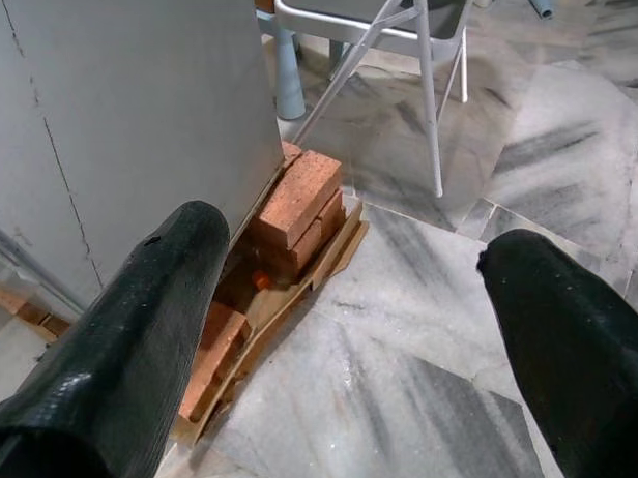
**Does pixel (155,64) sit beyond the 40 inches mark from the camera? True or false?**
false

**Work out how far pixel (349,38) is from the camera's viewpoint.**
31.6 inches

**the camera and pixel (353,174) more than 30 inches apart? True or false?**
true

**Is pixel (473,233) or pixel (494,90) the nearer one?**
pixel (473,233)

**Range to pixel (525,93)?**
50.1 inches

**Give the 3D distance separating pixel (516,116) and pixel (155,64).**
42.3 inches

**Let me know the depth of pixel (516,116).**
47.7 inches

